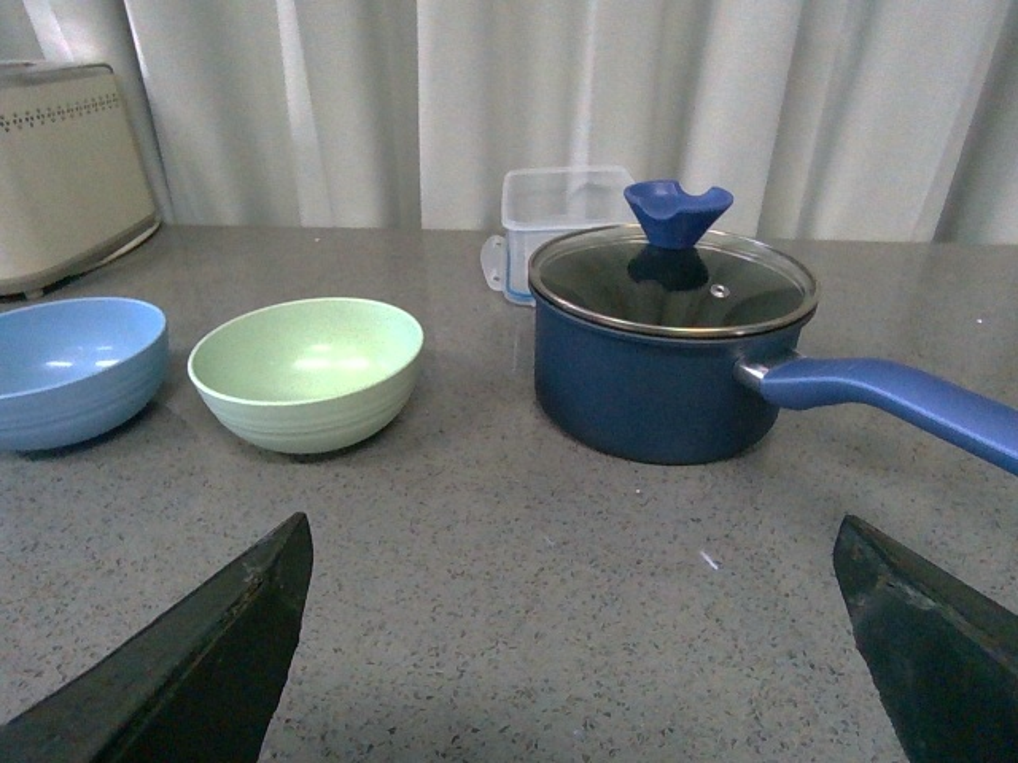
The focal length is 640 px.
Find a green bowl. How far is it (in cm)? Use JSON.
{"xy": [309, 374], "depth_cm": 43.3}
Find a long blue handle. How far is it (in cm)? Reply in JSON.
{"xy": [980, 425], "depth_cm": 23.6}
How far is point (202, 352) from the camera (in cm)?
37.4
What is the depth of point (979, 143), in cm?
70.6
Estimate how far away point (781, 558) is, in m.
0.306
